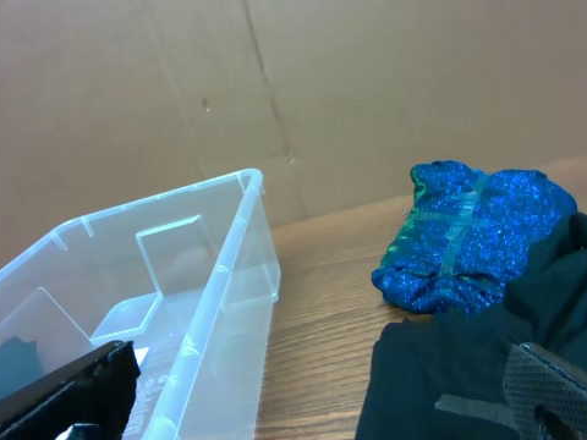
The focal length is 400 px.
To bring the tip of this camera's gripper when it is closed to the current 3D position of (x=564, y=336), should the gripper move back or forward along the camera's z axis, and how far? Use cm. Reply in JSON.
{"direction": "forward", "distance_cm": 16.1}

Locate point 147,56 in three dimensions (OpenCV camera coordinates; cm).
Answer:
(-21.1, -23.7, 58.7)

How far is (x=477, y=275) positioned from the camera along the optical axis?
334 mm

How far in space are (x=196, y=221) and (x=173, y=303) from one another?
0.374 feet

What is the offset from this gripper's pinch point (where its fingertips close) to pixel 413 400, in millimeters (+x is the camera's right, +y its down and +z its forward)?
(70, 80, 152)

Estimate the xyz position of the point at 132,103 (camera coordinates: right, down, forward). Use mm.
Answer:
(-243, -177, 616)

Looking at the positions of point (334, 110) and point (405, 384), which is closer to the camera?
point (405, 384)

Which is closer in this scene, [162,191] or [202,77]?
[202,77]

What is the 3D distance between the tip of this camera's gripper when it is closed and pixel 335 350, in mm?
284

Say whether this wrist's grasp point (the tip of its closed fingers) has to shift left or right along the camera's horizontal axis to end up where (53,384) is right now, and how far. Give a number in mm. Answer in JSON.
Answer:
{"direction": "left", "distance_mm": 48}

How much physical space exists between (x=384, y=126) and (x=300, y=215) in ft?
0.647

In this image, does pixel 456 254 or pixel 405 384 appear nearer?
pixel 405 384

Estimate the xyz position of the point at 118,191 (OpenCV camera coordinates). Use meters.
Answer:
(-0.290, -0.048, 0.678)

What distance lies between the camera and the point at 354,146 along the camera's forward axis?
605 mm

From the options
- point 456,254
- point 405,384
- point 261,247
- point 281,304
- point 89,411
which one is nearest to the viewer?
point 89,411

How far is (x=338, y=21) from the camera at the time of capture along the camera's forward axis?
53.9 centimetres

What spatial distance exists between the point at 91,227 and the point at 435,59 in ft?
1.690

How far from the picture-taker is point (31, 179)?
68.8 cm

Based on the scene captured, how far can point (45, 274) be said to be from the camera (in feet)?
1.552

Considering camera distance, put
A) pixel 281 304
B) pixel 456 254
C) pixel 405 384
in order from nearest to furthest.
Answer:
pixel 405 384
pixel 456 254
pixel 281 304

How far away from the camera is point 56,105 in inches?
24.83

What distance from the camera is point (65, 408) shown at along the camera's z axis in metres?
0.073

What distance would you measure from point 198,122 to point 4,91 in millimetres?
301

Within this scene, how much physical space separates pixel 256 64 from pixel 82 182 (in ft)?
1.159

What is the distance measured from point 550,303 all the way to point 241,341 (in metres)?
0.236

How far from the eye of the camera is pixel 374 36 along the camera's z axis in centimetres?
54.1

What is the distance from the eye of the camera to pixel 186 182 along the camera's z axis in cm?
65.9
